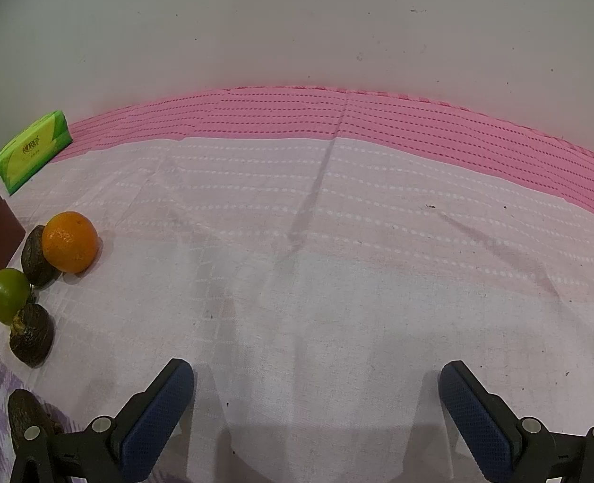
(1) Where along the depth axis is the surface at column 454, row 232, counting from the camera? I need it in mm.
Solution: about 157 mm
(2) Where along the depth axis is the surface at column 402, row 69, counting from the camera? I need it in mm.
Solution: about 297 mm
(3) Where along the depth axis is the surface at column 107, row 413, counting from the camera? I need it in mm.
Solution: about 93 mm
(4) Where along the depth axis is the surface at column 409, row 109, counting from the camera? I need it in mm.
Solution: about 286 mm
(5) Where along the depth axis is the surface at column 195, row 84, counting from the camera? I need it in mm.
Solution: about 358 mm
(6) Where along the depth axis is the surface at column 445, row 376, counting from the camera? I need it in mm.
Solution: about 91 mm
